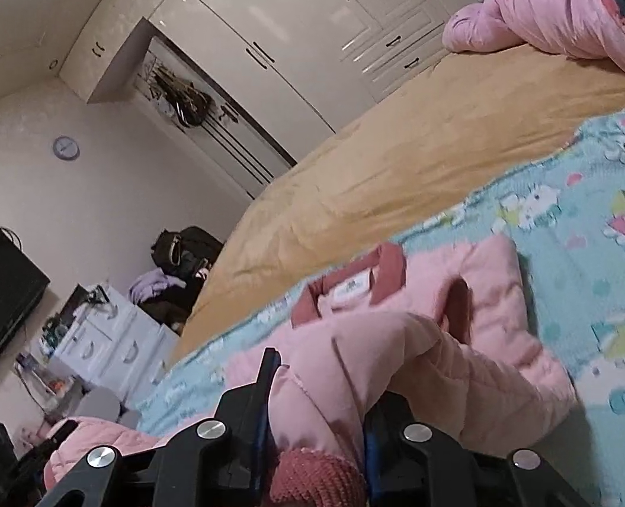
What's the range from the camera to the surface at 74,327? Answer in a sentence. It's about 1.50 meters away.
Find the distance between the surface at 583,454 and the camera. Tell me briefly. Roughly 0.21 meters.
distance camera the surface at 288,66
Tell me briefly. Maybe 2.44 meters.
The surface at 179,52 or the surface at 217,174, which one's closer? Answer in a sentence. The surface at 179,52 sits closer.
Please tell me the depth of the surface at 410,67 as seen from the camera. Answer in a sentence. The depth is 2.32 meters.
